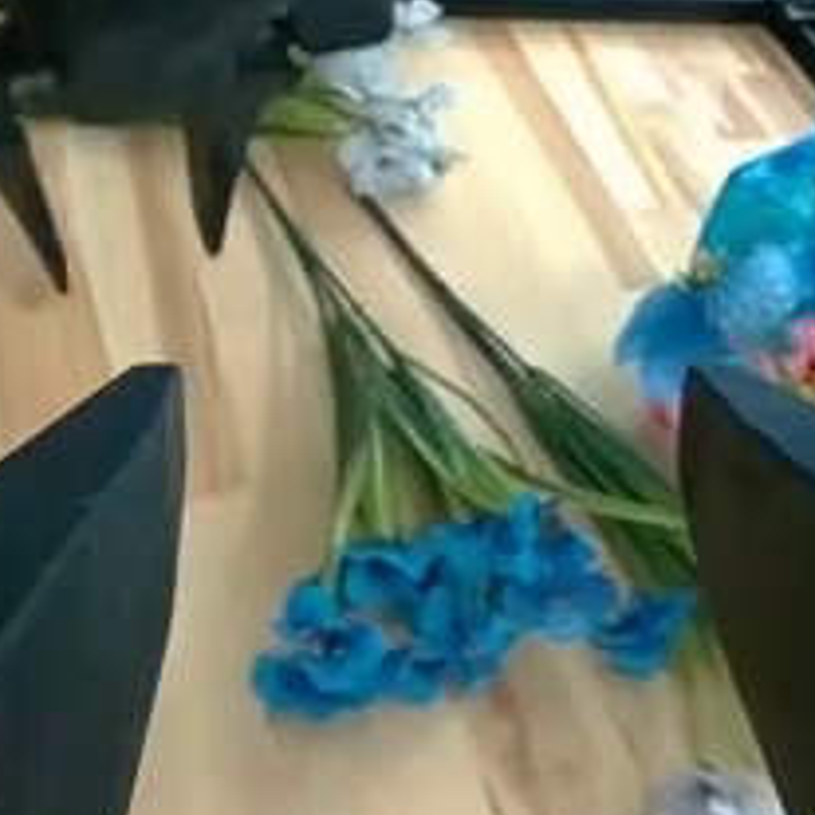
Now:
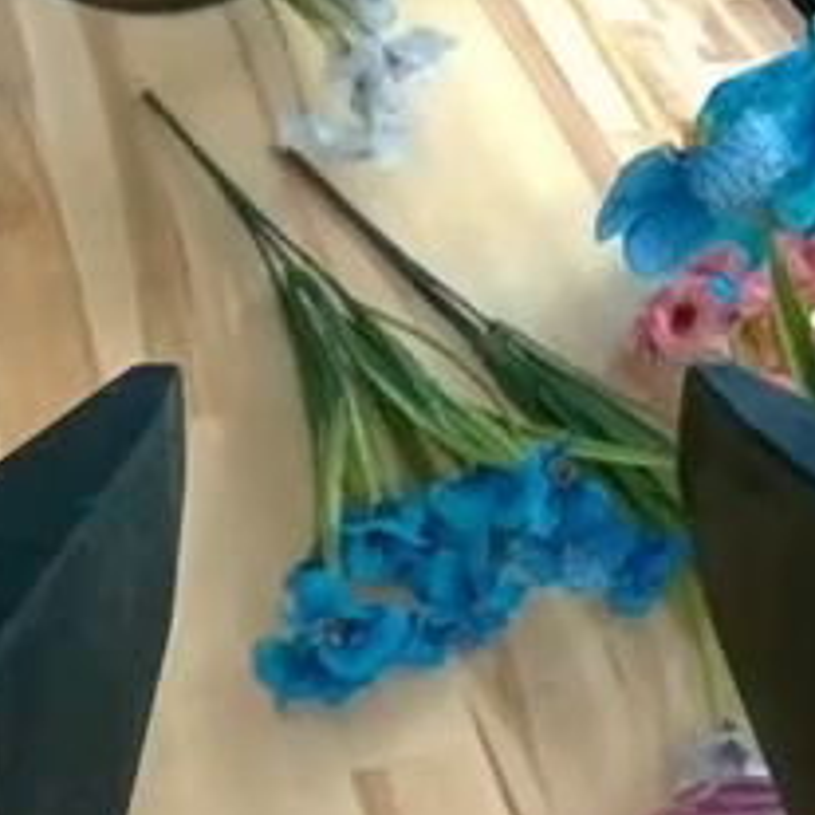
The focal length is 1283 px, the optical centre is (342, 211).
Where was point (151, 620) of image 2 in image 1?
on the gripper
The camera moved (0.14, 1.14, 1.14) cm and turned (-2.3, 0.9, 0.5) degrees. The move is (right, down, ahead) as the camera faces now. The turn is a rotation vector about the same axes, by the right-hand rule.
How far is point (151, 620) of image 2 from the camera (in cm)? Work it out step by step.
In image 1: it moves with the camera, so can't triangulate
Estimated depth ≈ 9.3 cm
